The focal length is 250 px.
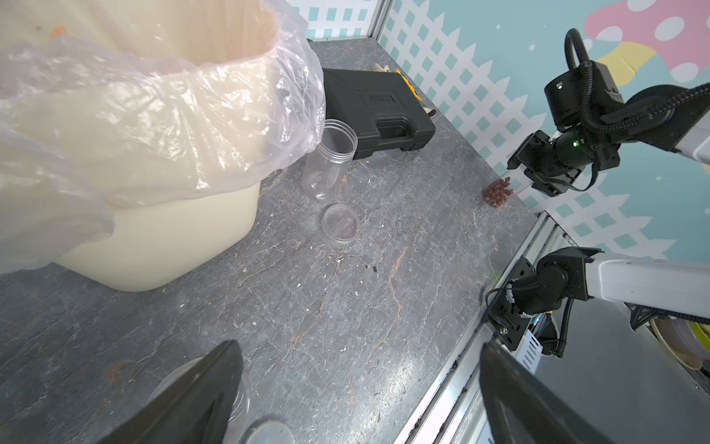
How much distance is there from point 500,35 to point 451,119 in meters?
0.22

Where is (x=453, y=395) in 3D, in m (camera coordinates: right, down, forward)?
(0.141, 0.249, 0.366)

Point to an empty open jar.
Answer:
(331, 165)

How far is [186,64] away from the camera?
126 millimetres

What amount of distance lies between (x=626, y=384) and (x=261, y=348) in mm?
693

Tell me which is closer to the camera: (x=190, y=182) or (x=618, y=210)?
(x=190, y=182)

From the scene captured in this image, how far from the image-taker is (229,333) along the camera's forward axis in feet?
0.99

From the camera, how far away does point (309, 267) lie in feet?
1.24

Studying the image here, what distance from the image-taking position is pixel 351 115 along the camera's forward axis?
47.1cm

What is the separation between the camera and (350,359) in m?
0.34

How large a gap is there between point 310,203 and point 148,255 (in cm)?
23.8

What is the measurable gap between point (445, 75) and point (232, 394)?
2.731ft

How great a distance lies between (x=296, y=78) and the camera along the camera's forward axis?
0.18 metres

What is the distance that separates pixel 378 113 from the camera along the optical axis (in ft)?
1.66

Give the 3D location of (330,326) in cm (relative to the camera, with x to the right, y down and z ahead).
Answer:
(-4.0, 14.5, 34.8)

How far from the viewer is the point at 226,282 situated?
327 mm

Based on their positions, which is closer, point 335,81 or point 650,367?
point 335,81
